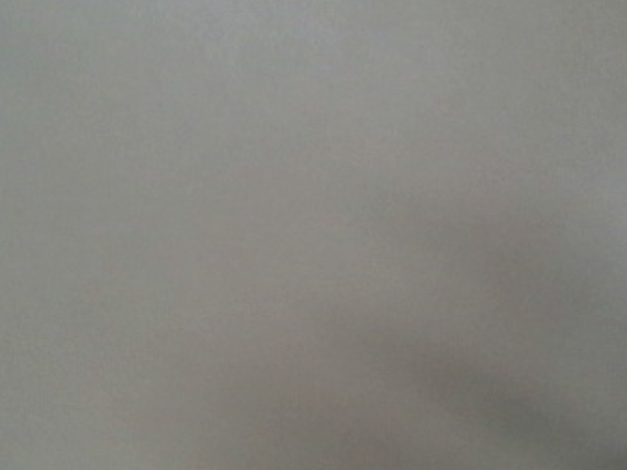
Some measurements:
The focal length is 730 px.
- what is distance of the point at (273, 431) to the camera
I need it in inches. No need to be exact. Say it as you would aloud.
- twenty-two inches
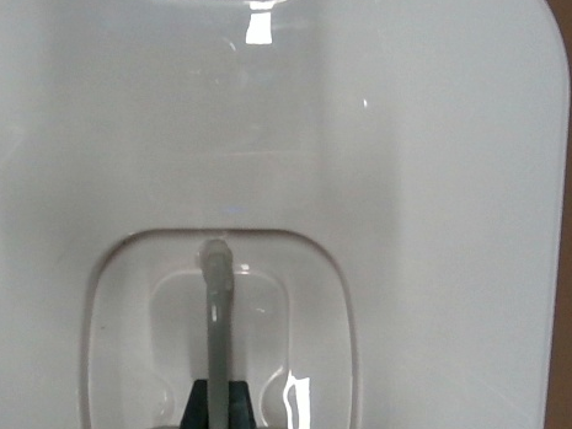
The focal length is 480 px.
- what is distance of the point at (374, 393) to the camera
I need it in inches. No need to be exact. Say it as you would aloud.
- six inches
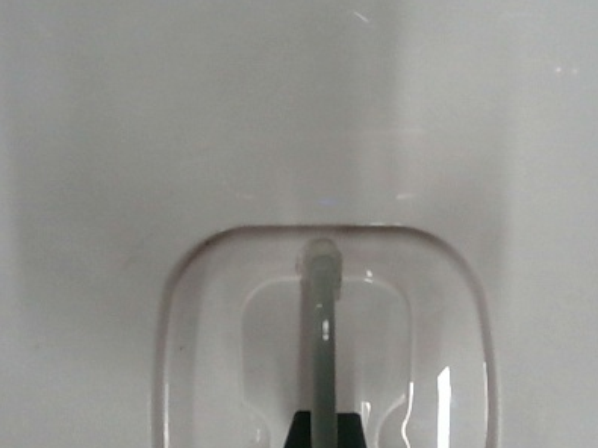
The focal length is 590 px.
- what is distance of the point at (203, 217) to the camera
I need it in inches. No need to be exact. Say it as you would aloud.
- six inches
